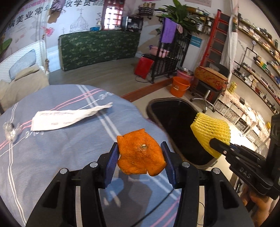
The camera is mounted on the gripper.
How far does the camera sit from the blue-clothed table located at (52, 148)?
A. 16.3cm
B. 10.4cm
A.
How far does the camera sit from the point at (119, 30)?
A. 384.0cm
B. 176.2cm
B.
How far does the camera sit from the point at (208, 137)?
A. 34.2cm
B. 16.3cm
B.
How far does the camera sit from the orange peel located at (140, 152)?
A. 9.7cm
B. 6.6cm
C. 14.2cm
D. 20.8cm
A.
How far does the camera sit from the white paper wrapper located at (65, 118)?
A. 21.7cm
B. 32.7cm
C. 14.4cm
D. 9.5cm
A.
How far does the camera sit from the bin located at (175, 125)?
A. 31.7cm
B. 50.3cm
B.
